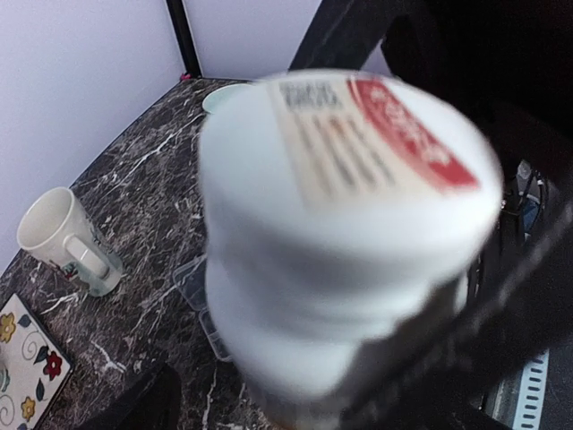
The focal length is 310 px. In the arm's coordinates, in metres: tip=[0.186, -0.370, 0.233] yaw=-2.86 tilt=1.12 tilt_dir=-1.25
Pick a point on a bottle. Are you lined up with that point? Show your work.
Bottle: pixel (351, 188)
Going straight down, the gripper lands at: (286, 379)
Gap right in the image: about 0.014 m
Gap up in the image: about 0.001 m
Image right, in the arm's axes = (cos(yaw), sin(yaw)) = (cos(-2.86), sin(-2.86)) = (-0.961, -0.278)
Image up, in the arm's axes = (-sin(yaw), cos(yaw)) = (0.278, -0.961)
Move = gap right * image right + gap up * image up = 0.014 * (-0.961, -0.278) + 0.001 * (0.278, -0.961) = (-0.013, -0.005) m
Target = tip + move = (0.186, -0.370) + (-0.013, -0.005) = (0.173, -0.375) m
Distance to move = sqrt((-0.013)^2 + (-0.005)^2) = 0.014 m
Lined up (within 0.02 m)? 0.014 < 0.02, so yes
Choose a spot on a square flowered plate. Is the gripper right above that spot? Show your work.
Square flowered plate: pixel (34, 369)
Going straight down, the gripper lands at: (286, 379)
Gap right in the image: about -0.365 m
Gap up in the image: about 0.010 m
Image right, in the arm's axes = (cos(yaw), sin(yaw)) = (cos(-2.86), sin(-2.86)) = (-0.961, -0.278)
Image up, in the arm's axes = (-sin(yaw), cos(yaw)) = (0.278, -0.961)
Move = gap right * image right + gap up * image up = -0.365 * (-0.961, -0.278) + 0.010 * (0.278, -0.961) = (0.354, 0.092) m
Target = tip + move = (0.186, -0.370) + (0.354, 0.092) = (0.540, -0.278) m
Distance to move = sqrt(0.354^2 + 0.092^2) = 0.366 m
Lined up (within 0.02 m)? 0.366 >= 0.02, so no
